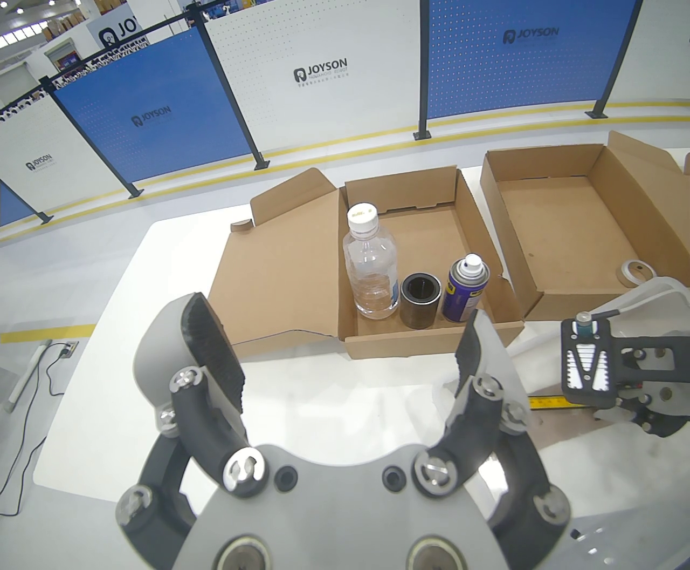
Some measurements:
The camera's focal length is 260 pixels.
Q1. distance from camera to pixel (276, 168)?
a) 230.8 centimetres b) 438.8 centimetres
A1. a

Q2. How far back from the lens is the spray can at pixel (464, 289)?
a) 121.6 centimetres b) 60.0 centimetres c) 29.6 centimetres d) 14.6 centimetres
A2. c

Q3. Less than 20 centimetres between the lens and the black cylinder at pixel (420, 299)?
a) No b) Yes
A3. a

Q4. Distance of pixel (467, 292) from camera < 10 centimetres?
a) Yes b) No
A4. b

Q5. Which is farther out, pixel (260, 83) or the bottle at pixel (371, 270)?
a) the bottle at pixel (371, 270) b) pixel (260, 83)
A5. b

Q6. which is nearer, pixel (394, 59) or pixel (465, 207)
a) pixel (465, 207) b) pixel (394, 59)
A6. a

